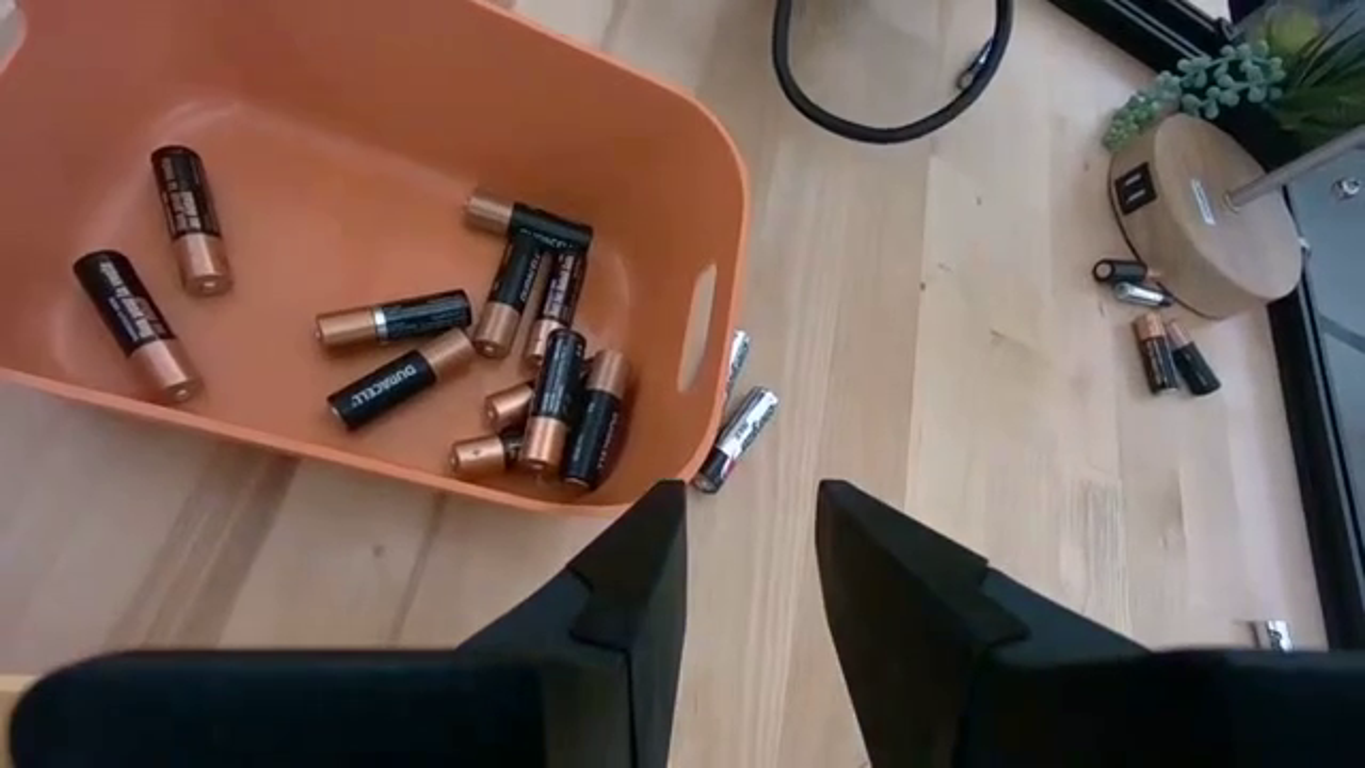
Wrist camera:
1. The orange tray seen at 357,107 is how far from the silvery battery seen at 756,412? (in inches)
7.2 inches.
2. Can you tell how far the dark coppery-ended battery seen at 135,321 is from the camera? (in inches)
7.9 inches.
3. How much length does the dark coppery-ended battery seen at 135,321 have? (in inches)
2.0 inches.
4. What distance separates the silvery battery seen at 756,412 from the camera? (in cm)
27.8 centimeters.
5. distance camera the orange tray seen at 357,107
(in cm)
24.1 centimeters.
